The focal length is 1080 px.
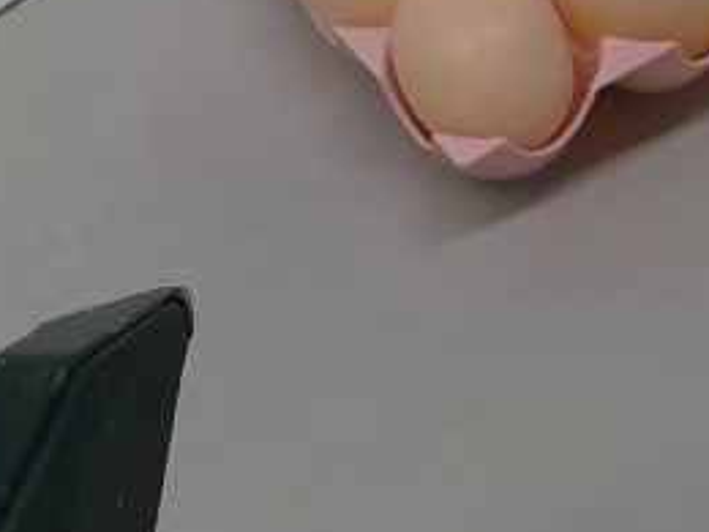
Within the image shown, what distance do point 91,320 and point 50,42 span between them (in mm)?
243

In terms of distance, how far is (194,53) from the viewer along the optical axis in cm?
30.2

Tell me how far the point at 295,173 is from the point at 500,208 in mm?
52

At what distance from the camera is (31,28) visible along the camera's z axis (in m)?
0.322

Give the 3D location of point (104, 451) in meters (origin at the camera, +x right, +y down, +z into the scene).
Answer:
(-0.018, 0.013, 0.080)

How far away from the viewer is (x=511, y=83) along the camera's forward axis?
22.7 cm

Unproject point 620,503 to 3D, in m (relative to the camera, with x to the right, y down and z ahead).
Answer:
(0.048, 0.043, 0.190)

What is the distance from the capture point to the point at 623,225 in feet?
0.774

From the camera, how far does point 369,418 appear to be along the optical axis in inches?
8.36

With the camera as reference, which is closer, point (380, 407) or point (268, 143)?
point (380, 407)

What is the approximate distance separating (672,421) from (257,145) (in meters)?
0.126

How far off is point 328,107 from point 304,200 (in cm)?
3.3

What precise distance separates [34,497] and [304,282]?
0.568ft

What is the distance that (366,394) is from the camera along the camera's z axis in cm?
21.7

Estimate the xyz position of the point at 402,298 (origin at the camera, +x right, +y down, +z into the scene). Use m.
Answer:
(0.010, 0.007, 0.232)

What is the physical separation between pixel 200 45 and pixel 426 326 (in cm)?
12.2

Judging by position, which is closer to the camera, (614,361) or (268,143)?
(614,361)

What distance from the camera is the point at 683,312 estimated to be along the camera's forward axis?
216mm

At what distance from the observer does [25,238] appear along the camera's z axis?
26.3 centimetres

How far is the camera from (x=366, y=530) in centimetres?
19.6
